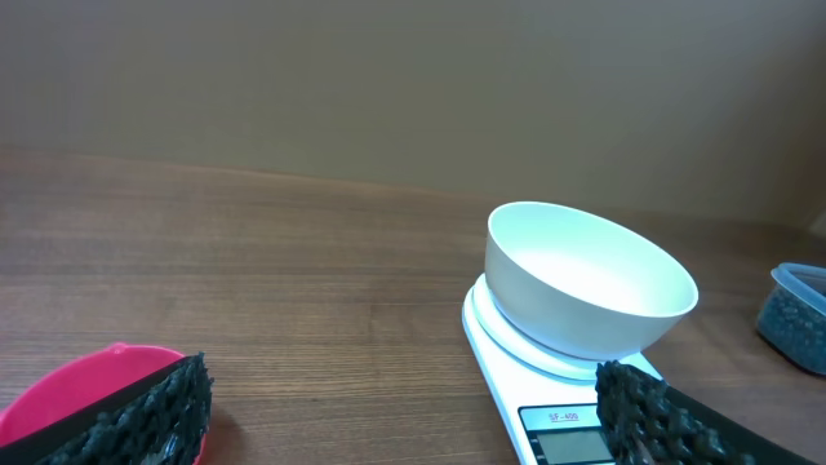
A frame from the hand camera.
If this photo were rotated a quarter turn anticlockwise, which part would the scale at [540, 380] end up in, bottom or top?
Answer: top
Gripper's leading side when heading for the pink scoop at [96, 375], camera view: left or right?
Answer: left
If x were measured leftward from the right edge, which of the pink scoop at [96, 375] and the image centre would have the higher x, the object or the centre?
Answer: the object
